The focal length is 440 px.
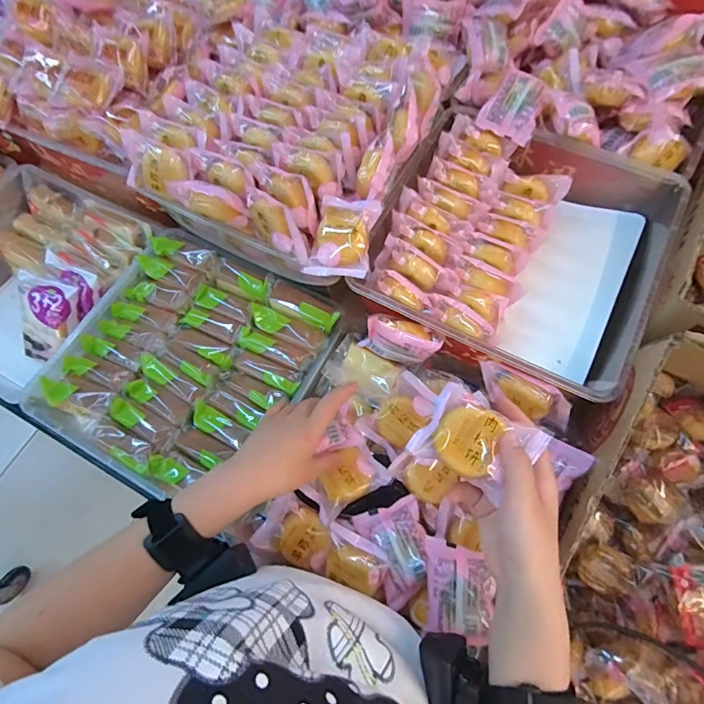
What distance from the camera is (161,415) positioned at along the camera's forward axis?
0.530 metres

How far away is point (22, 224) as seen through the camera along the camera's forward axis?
67.8cm

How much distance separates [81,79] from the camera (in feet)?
1.705

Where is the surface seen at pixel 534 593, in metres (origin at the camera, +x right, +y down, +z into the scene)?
(0.125, 0.165, 0.299)

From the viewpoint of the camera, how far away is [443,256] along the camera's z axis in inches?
19.53

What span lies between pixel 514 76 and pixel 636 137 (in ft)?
0.529

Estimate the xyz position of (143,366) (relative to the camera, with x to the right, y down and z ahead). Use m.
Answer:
(-0.265, 0.019, 0.555)

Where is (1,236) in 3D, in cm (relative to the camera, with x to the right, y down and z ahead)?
(-53.5, -17.7, 66.7)

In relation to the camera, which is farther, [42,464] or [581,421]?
[42,464]

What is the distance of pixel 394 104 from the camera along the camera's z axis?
48.4 centimetres

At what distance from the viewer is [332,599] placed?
338 millimetres

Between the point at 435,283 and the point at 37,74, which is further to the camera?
the point at 37,74

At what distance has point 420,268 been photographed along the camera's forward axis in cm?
47.7

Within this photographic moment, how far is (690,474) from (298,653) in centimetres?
42.8

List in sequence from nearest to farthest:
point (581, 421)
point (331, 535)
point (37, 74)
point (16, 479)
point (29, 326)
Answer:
point (331, 535)
point (581, 421)
point (37, 74)
point (29, 326)
point (16, 479)

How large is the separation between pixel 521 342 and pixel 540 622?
29.1 cm

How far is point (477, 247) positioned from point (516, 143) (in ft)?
0.525

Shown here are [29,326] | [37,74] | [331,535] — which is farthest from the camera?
[29,326]

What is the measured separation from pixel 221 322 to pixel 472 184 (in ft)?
1.178

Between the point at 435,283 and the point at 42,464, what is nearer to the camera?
the point at 435,283

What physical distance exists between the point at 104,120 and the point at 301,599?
55.7 centimetres

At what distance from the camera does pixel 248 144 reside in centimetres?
50.4

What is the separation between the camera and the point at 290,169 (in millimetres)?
478
